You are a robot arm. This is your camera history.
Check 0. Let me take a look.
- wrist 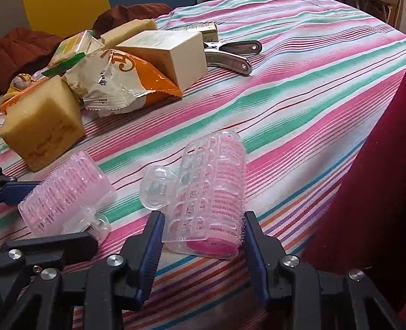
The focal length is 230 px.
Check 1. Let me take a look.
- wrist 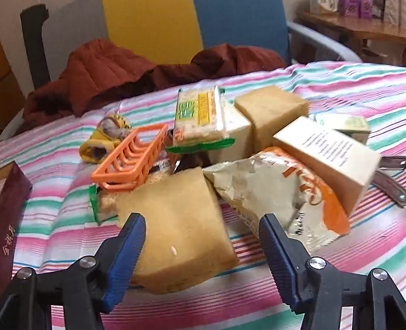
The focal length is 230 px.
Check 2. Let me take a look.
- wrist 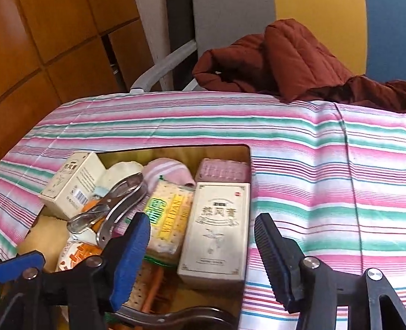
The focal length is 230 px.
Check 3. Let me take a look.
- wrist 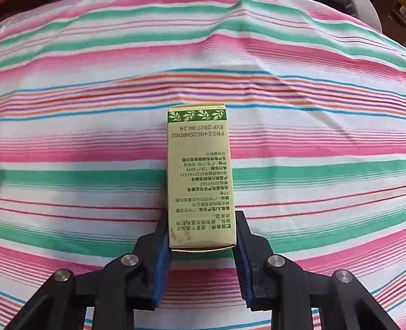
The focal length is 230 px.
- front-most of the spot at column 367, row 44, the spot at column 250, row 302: the spot at column 250, row 302
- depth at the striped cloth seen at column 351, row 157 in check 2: 0.28 meters
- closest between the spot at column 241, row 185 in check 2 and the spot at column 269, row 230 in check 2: the spot at column 269, row 230 in check 2
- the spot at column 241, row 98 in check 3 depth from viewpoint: 0.16 meters
